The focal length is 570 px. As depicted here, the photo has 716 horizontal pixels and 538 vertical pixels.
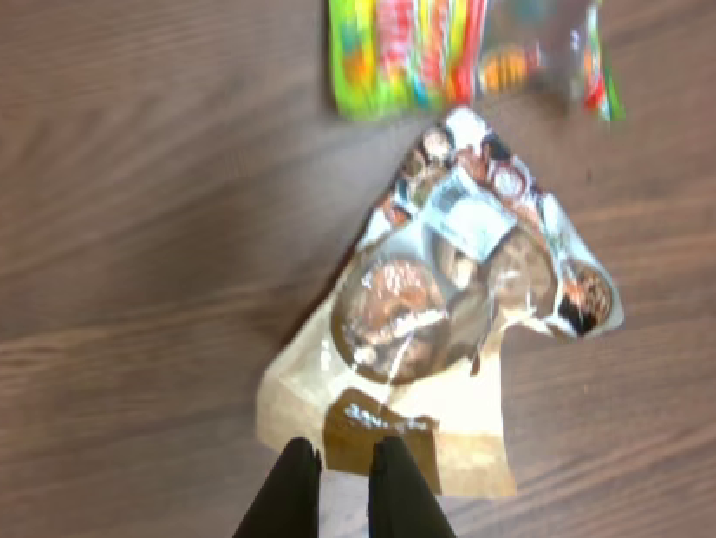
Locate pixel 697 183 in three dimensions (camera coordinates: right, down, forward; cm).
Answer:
(21.4, -5.4, 36.1)

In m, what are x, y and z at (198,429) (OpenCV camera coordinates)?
(-0.103, 0.103, 0.357)

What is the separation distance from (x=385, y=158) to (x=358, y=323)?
0.334 ft

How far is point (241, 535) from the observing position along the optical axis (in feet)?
0.211

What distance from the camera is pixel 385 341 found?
31.5cm

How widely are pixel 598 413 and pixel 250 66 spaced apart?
1.032 ft

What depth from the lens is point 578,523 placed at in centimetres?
39.4

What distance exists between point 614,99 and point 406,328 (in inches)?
7.45

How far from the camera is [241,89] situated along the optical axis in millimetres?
325

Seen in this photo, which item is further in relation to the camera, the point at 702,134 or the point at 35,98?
the point at 702,134

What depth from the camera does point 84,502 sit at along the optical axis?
35.8 centimetres

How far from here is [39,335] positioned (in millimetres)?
337

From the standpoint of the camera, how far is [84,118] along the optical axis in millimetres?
319

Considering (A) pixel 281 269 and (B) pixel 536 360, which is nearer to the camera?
(A) pixel 281 269

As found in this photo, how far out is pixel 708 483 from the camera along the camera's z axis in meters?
0.398

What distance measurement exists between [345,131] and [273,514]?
0.288 meters

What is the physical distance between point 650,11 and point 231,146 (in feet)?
0.862

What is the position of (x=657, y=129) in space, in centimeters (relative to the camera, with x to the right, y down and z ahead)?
(18.5, -8.6, 35.2)

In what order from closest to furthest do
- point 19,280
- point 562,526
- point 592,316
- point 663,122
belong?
point 592,316
point 19,280
point 663,122
point 562,526

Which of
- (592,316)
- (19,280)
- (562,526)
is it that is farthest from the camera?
(562,526)

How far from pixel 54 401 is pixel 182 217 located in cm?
14.3

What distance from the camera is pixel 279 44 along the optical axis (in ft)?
1.059

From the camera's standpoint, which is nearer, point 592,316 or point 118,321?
point 592,316
